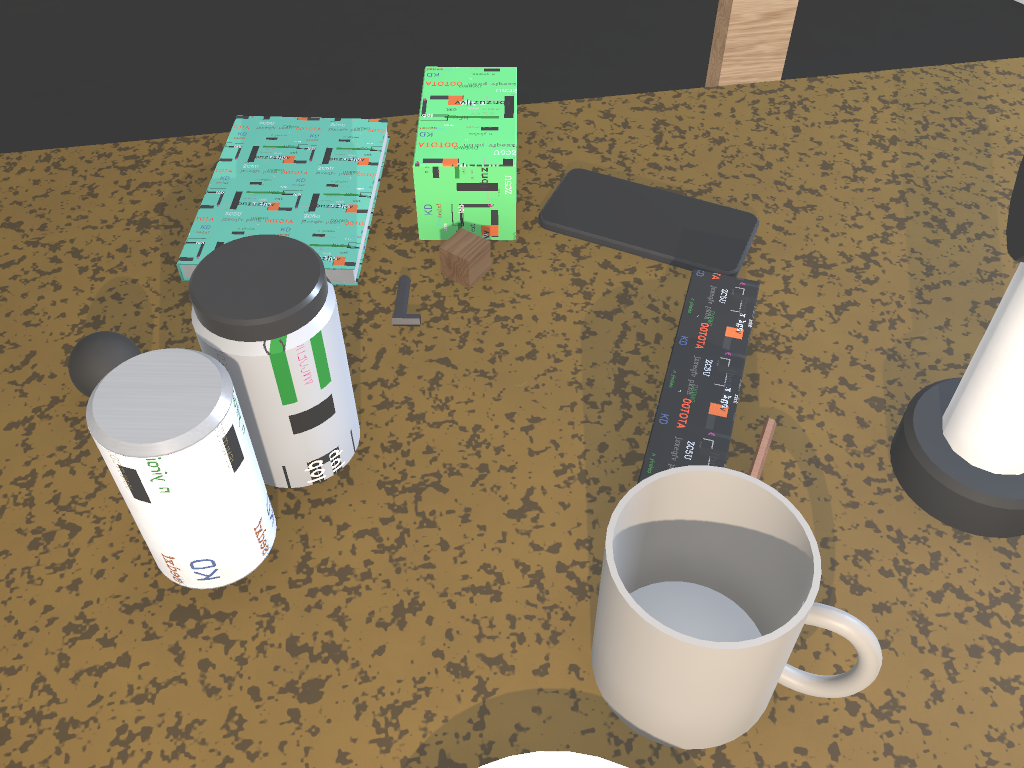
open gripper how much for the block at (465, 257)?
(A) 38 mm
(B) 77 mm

(A)

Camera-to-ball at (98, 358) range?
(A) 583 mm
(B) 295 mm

(A)

